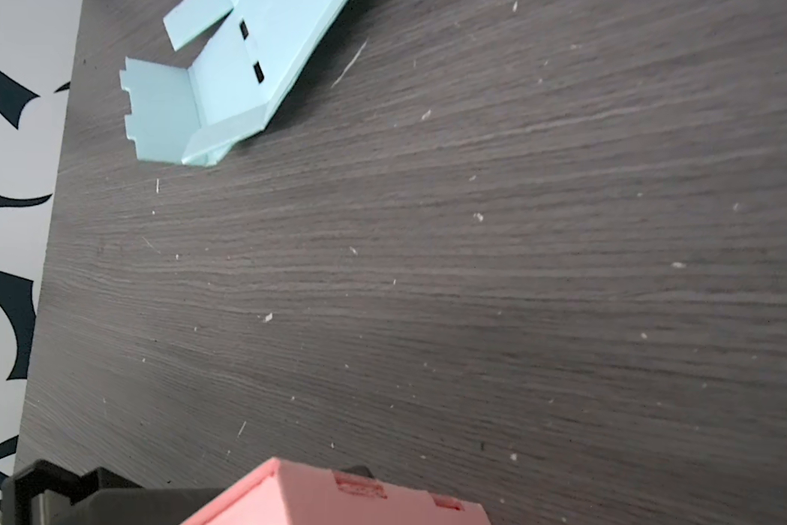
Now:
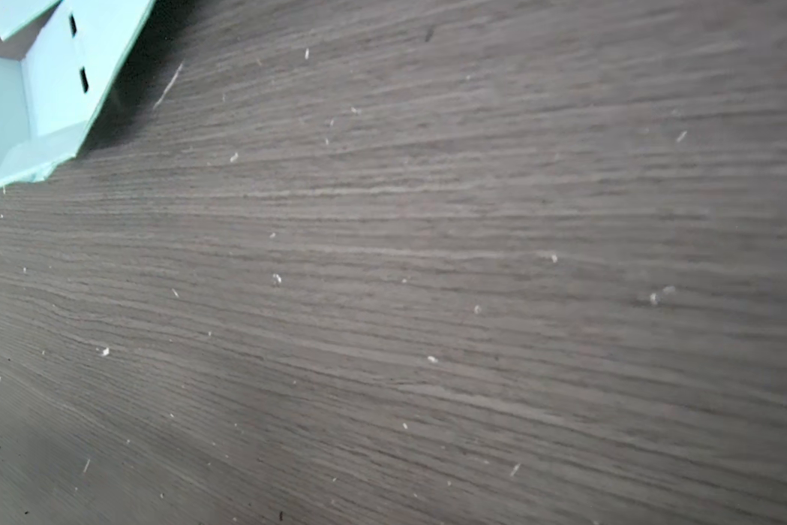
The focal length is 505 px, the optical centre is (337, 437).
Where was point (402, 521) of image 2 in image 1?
[640, 432]
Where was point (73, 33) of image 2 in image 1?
[244, 36]
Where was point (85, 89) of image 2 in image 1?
[260, 79]
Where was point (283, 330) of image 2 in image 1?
[486, 265]
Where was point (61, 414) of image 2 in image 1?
[216, 383]
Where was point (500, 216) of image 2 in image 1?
[763, 113]
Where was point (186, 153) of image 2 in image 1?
[370, 121]
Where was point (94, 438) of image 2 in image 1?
[253, 400]
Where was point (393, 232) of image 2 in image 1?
[624, 151]
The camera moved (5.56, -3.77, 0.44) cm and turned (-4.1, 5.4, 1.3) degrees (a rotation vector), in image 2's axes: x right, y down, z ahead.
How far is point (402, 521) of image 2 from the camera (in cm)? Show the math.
In image 1: (640, 432)
Lens distortion: small
Corrected for the turn = (640, 432) rotated by (4.1, -5.4, -1.3) degrees = (579, 391)
Disparity in x = 579 − 402 = 177 px
Pixels from centre = 579 − 337 = 242 px
Depth = (focal length × move right − pixels from centre × move ahead) / disparity = (505 × 5.56 − 242 × 0.44) / 177 = (2807.8 − 106.48) / 177 = 2701.32 / 177 = 15.3 cm
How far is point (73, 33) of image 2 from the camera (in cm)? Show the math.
In image 1: (244, 36)
Lens distortion: small, but non-square pixels can throw off triangulation
Estimated depth ≈ 27.2 cm
